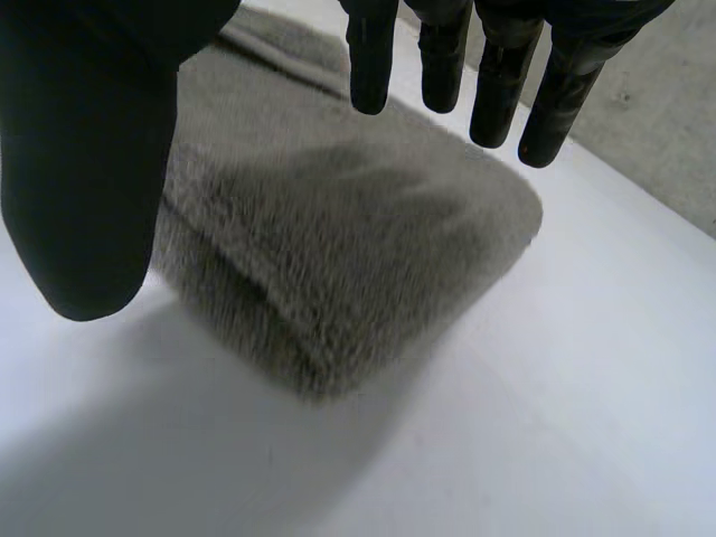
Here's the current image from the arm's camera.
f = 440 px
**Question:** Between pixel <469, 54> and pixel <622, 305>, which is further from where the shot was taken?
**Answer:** pixel <469, 54>

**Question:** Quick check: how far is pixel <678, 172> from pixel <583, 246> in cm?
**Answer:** 28.6

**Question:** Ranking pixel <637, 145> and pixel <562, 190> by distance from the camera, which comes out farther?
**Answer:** pixel <637, 145>

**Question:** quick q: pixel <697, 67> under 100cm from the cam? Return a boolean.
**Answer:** True

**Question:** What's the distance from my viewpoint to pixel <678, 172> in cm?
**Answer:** 57.2

